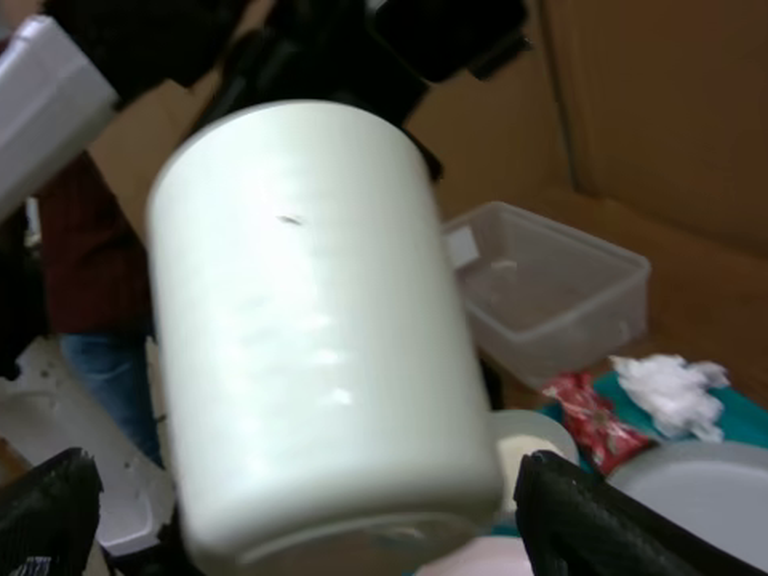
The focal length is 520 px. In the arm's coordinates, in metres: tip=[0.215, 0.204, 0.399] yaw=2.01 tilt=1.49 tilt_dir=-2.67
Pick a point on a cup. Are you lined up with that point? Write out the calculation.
Cup: at (312, 322)
Where the gripper would land if lowered straight down: (306, 475)
Error right in the picture ≈ 0.013 m
Error up in the picture ≈ 0.004 m
Picture right, in the arm's axes = (cos(yaw), sin(yaw)) = (cos(2.01), sin(2.01)) = (-0.425, 0.905)
Picture up, in the arm's axes = (-sin(yaw), cos(yaw)) = (-0.905, -0.425)
Move = error right × picture right + error up × picture up = 0.013 × (-0.425, 0.905) + 0.004 × (-0.905, -0.425) = (-0.009, 0.010) m
New position = tip + move = (0.215, 0.204) + (-0.009, 0.010) = (0.206, 0.214) m
Length of the move = √((-0.009)² + 0.010²) = 0.013 m
Lined up (within 0.02 m)? 0.013 < 0.02, so yes
